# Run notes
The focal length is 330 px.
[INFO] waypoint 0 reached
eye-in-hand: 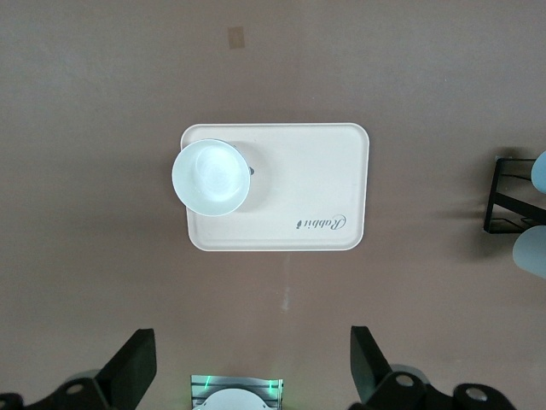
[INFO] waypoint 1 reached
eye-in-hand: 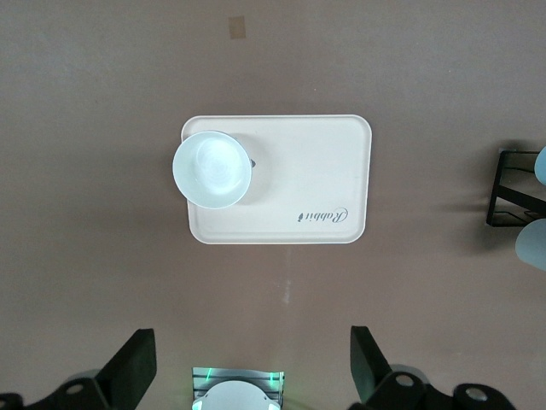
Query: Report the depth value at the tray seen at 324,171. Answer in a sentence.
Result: The depth of the tray seen at 324,171 is 21.9in.
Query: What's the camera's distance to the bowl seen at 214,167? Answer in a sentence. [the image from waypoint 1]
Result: Measured from the camera, the bowl seen at 214,167 is 21.2in away.
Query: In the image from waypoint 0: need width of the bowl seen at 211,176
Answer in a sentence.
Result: The real width of the bowl seen at 211,176 is roughly 4.7in.
